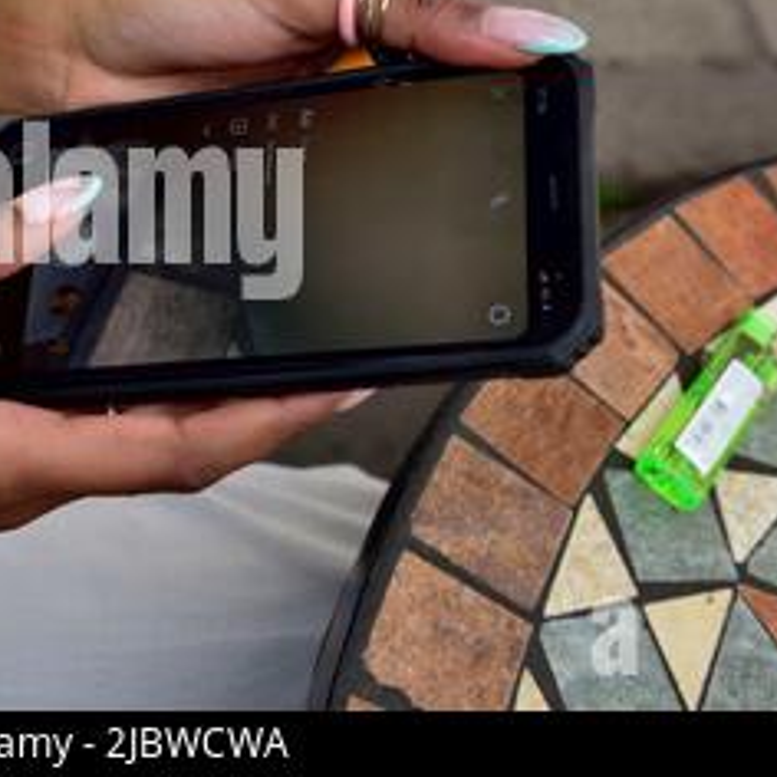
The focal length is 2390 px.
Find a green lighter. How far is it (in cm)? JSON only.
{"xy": [716, 413], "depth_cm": 66.4}
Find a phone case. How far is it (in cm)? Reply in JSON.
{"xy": [350, 363], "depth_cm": 55.9}
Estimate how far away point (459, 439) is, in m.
0.657
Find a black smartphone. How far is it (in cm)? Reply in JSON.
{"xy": [324, 192], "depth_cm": 58.9}
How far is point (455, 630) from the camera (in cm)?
62.6
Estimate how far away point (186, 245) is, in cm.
59.8
